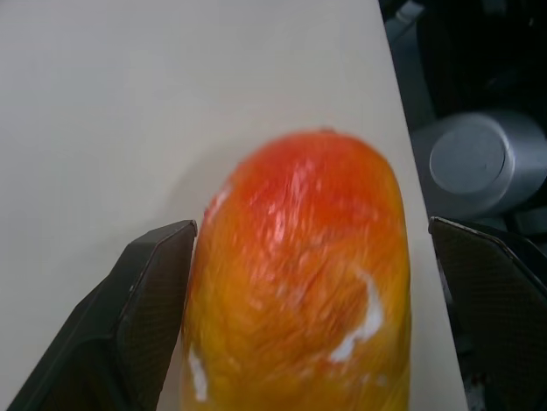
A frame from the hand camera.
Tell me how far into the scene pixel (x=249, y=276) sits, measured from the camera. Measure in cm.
It's about 6.9 centimetres away.
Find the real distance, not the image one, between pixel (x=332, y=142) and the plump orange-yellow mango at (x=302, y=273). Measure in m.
Roughly 0.032 metres.
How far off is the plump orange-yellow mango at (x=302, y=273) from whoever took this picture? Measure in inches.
2.7 inches.
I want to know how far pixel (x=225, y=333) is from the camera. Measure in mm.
69 millimetres from the camera.
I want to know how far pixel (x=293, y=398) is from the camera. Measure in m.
Estimated at 0.064 metres.
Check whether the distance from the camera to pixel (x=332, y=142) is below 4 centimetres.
No.
